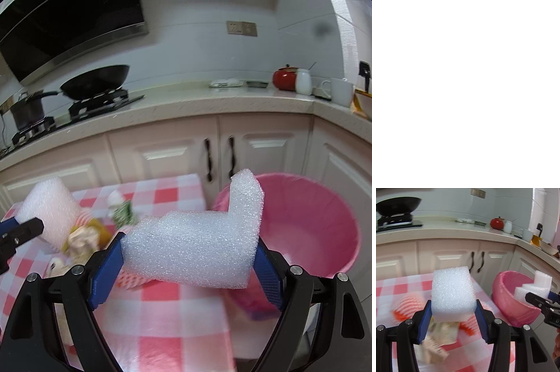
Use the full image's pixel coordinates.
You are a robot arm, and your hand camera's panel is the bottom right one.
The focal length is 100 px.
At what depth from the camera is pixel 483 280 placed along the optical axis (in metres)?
0.656

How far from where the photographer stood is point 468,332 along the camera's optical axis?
0.751ft

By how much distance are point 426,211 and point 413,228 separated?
0.608m

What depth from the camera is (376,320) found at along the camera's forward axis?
0.142m

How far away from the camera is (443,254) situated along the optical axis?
0.428m

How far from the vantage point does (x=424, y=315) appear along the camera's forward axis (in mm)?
82

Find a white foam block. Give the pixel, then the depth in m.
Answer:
(453, 291), 0.118 m

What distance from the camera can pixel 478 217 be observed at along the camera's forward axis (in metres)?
0.947

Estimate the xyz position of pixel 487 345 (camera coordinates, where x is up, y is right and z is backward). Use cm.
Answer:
(-17.0, 5.7, -21.9)

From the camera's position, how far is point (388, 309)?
0.729 ft

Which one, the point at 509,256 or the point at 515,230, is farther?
the point at 515,230

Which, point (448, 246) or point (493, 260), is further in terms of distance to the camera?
point (493, 260)

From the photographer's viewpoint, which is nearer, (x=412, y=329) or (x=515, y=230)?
(x=412, y=329)

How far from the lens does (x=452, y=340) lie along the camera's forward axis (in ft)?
0.680

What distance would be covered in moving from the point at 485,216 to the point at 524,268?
30.06 inches

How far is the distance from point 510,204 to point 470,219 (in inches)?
17.92

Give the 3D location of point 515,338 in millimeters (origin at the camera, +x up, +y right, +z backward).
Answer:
(-49, 42, -68)

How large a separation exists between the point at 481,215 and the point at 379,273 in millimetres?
1071
